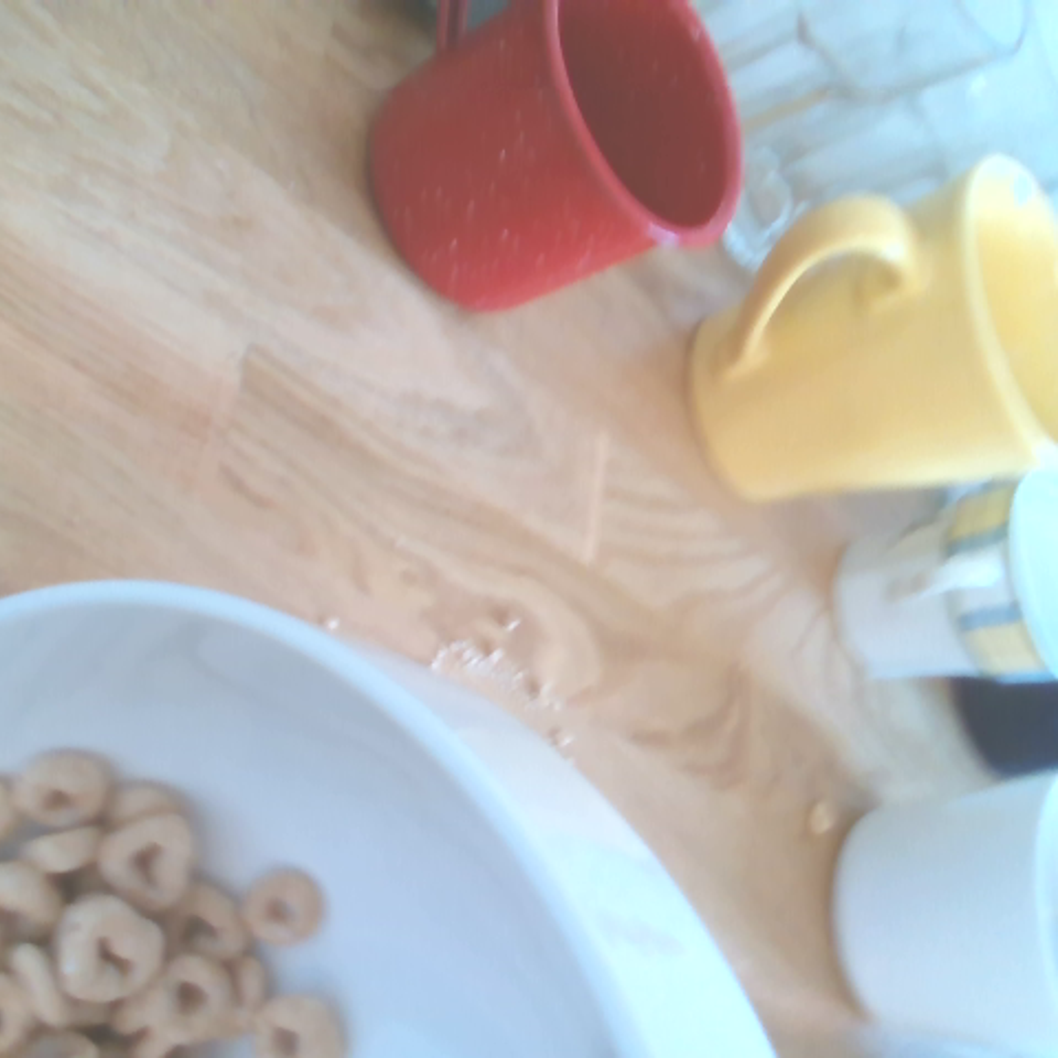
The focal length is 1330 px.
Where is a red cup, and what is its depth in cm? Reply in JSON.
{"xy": [563, 142], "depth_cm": 34.0}
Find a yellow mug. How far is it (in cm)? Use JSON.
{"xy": [882, 329], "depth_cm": 42.6}
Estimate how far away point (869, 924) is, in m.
0.480
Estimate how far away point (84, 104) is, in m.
0.331
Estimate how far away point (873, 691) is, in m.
0.549
